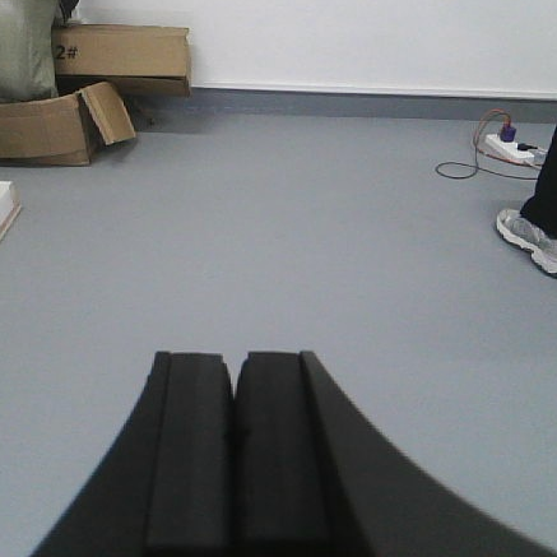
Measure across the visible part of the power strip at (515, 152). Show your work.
Actual size ≈ 19.1 cm
Edge pixels: (485, 140), (534, 159)
Size in the image = √((534 − 485)² + (159 − 140)²) = 53 px
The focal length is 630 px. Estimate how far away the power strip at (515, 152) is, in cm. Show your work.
Depth = focal length × actual size / size in the image = 630 × 19.1 / 53 = 227.0 cm
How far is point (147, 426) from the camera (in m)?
0.105
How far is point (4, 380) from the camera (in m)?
1.362
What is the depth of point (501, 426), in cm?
128.8
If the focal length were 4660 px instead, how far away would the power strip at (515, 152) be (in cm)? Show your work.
Depth = focal length × actual size / size in the image = 4660 × 19.1 / 53 = 1679.4 cm
